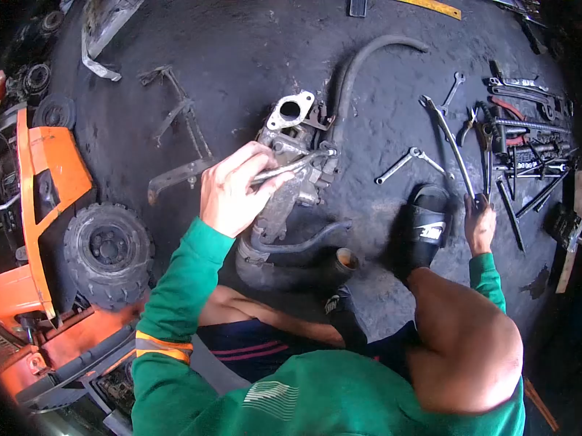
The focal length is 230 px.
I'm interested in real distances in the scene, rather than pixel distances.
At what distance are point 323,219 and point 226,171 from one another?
1.296 ft

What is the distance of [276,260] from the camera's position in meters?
0.578

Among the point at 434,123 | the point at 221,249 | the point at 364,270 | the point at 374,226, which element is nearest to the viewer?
the point at 221,249

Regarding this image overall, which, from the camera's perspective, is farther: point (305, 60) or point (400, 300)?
point (400, 300)

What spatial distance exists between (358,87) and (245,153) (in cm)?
37.8

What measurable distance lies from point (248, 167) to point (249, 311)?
1.199 feet

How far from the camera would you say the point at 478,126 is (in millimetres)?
377

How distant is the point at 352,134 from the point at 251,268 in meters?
0.402

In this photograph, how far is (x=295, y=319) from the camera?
20.91 inches

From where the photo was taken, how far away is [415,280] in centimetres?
44.7

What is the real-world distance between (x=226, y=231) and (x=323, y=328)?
1.329 feet

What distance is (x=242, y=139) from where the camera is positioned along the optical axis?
1.980 feet

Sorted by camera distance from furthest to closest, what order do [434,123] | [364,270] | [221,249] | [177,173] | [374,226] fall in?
[364,270], [374,226], [434,123], [221,249], [177,173]

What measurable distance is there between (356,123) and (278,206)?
0.287m

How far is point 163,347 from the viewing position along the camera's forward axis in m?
0.251

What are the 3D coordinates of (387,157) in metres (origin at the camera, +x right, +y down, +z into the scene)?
(0.238, -0.151, 0.505)

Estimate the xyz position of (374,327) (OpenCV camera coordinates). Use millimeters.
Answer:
(306, 413, 729)

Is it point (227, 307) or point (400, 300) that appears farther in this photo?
point (400, 300)

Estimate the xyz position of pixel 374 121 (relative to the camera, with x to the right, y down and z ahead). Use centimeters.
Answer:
(19.8, -23.5, 48.1)

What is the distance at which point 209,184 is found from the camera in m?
0.267

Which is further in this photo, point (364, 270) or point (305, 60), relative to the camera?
point (364, 270)

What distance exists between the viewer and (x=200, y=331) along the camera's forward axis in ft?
1.428

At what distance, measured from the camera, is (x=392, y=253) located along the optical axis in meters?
0.600
